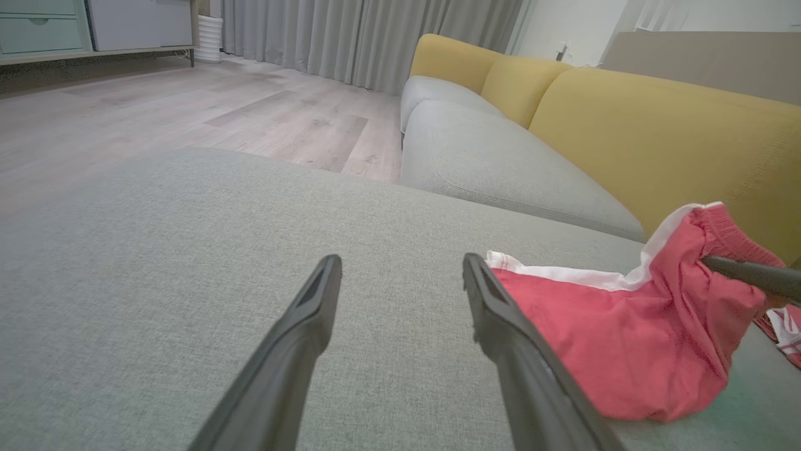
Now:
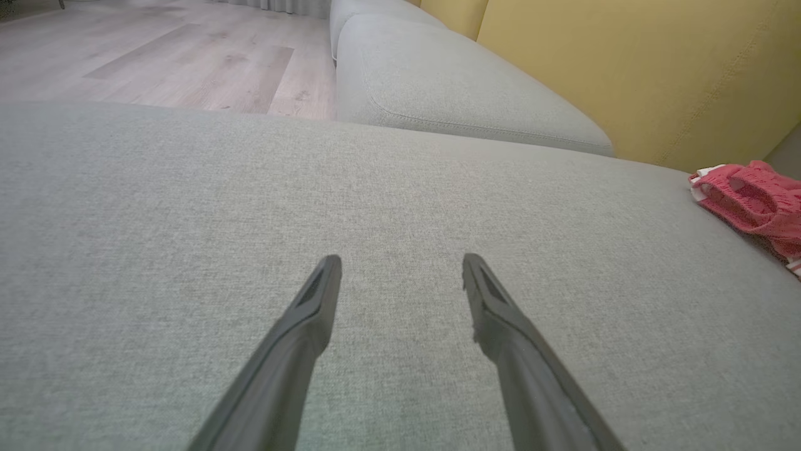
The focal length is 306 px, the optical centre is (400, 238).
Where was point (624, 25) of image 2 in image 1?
[660, 133]
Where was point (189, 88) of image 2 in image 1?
[283, 142]
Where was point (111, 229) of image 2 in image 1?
[294, 237]
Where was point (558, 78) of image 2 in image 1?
[599, 169]
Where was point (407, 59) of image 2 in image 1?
[467, 143]
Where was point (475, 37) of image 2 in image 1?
[528, 126]
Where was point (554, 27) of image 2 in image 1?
[598, 127]
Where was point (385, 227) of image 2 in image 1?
[450, 262]
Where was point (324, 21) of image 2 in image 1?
[395, 98]
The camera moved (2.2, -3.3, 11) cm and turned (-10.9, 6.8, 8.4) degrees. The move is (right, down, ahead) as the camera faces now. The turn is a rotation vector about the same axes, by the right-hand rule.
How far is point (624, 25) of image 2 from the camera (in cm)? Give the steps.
Same point in image 1: (660, 133)
Lens distortion: too large to triangulate
Depth by eye ~ 67.4 cm
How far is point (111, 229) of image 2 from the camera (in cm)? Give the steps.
Same point in image 1: (294, 237)
Lens distortion: too large to triangulate
Depth by eye ~ 16.2 cm
